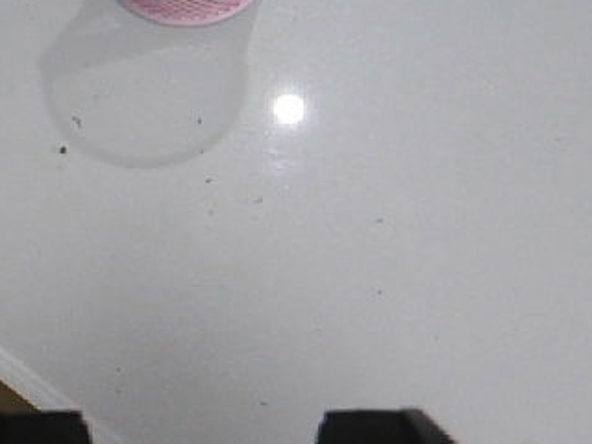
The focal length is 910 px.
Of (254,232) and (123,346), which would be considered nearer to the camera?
(123,346)

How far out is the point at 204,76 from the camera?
1.359ft

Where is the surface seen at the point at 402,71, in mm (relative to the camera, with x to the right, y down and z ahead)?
(48, -69, 427)

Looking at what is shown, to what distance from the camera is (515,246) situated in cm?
39.6

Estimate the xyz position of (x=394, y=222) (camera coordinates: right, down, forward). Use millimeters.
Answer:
(41, 0, 394)

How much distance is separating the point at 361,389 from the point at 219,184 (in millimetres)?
105

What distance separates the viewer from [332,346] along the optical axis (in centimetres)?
36.7

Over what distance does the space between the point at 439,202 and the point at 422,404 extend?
0.291 feet

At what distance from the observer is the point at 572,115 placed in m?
0.427

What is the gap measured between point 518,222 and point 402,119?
0.067 metres

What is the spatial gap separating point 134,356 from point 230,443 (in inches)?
1.99

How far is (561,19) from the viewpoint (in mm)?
449

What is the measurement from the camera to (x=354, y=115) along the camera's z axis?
41.4cm

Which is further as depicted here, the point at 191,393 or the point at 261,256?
the point at 261,256

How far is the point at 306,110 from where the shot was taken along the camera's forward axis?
0.413 metres

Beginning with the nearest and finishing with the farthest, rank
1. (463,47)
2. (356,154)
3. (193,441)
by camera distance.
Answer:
(193,441), (356,154), (463,47)

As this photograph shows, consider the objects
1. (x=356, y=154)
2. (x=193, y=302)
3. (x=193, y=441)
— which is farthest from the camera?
(x=356, y=154)

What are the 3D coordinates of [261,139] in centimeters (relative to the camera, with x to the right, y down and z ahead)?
(-1.5, -3.6, 40.4)

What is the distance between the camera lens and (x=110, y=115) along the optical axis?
1.311 ft

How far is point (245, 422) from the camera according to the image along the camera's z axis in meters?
0.350

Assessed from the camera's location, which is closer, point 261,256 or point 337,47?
point 261,256

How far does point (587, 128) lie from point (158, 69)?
19.3 centimetres

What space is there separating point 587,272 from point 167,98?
7.58 inches
